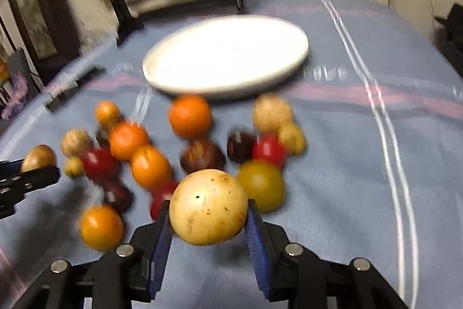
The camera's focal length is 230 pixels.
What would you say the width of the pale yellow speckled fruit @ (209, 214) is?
Edge to edge, the pale yellow speckled fruit @ (209, 214) spans 1.4 inches.

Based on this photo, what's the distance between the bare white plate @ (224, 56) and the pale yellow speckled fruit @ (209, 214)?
The actual distance between the bare white plate @ (224, 56) and the pale yellow speckled fruit @ (209, 214) is close to 12.4 inches.

